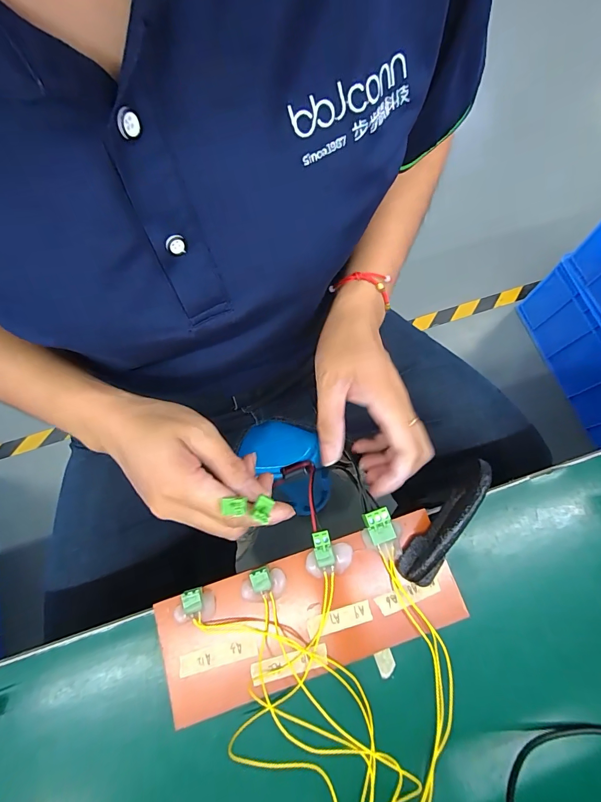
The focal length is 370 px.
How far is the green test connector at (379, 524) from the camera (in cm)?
25.0
